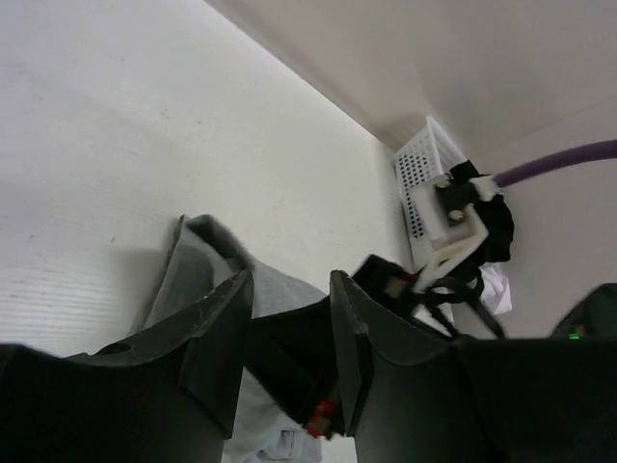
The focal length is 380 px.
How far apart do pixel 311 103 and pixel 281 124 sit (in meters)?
0.117

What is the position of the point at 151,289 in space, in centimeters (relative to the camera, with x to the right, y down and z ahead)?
(-12.5, 4.4, 31.3)

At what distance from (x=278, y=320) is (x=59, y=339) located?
153mm

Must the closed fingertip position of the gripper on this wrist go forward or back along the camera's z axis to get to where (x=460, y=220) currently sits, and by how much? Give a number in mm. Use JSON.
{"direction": "forward", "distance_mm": 50}

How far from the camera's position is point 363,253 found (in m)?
0.594

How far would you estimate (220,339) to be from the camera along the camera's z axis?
0.314 feet

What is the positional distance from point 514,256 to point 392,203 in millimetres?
306

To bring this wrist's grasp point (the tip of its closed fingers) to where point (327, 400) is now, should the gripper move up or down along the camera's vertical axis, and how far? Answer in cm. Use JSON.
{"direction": "down", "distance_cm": 6.8}

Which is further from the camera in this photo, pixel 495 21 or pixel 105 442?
pixel 495 21

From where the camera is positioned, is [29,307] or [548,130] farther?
[548,130]

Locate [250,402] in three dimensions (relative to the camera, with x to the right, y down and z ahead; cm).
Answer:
(-4.3, 13.8, 31.2)

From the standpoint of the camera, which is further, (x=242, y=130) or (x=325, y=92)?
(x=325, y=92)

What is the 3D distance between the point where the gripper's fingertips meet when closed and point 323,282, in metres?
0.348

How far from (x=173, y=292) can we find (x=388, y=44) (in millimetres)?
529

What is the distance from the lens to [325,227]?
537mm

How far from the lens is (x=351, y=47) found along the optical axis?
61.2 centimetres

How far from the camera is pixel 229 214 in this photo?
40.6cm

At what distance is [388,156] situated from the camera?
2.643 feet

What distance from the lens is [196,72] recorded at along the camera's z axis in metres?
0.435

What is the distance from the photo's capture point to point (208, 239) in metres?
0.353

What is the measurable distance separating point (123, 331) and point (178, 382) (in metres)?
0.251

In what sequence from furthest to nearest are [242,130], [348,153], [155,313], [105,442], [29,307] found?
1. [348,153]
2. [242,130]
3. [155,313]
4. [29,307]
5. [105,442]

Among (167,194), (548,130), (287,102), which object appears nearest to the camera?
(167,194)

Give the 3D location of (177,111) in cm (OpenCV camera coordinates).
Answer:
(-13.1, -13.3, 39.6)

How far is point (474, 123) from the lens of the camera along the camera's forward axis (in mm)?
807

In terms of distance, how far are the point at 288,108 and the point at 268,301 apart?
1.058 feet

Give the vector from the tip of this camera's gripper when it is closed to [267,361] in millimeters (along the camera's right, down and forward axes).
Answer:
(-16, 59, 78)
